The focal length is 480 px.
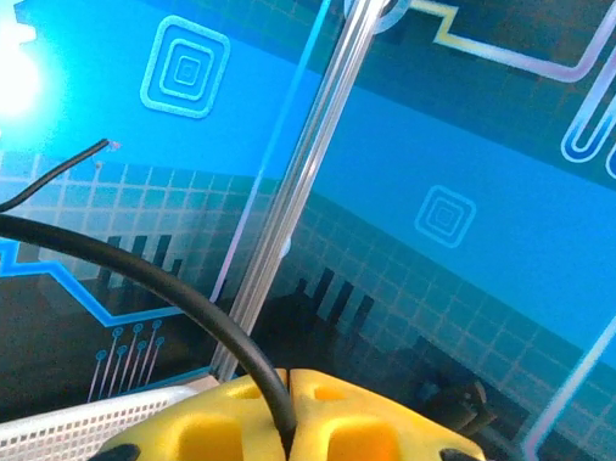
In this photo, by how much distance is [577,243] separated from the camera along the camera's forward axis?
1.986 feet

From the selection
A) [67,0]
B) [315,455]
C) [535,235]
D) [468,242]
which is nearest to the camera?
[315,455]

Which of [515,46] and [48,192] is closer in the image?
[48,192]

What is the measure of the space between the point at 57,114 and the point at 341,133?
0.447 metres

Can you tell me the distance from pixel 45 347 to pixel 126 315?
121mm

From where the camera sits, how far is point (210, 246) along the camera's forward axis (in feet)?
2.565

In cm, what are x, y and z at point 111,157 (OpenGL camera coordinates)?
(-24.2, 9.0, -56.8)

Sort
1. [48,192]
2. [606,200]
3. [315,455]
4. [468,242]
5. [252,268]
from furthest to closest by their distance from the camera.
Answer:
[252,268] > [468,242] > [606,200] > [48,192] > [315,455]

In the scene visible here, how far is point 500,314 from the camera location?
663mm

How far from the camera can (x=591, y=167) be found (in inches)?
23.33

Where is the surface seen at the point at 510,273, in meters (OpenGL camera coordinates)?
(0.272, -0.057, -0.653)

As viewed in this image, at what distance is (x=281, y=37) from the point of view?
0.675m

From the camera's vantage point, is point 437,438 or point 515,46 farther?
point 515,46

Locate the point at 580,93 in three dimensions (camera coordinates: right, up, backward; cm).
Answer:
(33.4, 16.9, -59.5)

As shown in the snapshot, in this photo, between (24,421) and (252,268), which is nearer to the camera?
(24,421)

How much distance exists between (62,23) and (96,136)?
130mm

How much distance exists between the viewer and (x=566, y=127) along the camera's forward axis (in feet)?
1.984

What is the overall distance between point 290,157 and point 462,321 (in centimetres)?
38.2

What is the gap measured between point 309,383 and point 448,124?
66.6 cm

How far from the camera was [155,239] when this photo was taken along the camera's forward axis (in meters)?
0.686

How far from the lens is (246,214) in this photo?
810 millimetres

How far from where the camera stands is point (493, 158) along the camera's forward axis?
2.161ft

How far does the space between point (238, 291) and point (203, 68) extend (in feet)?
1.453
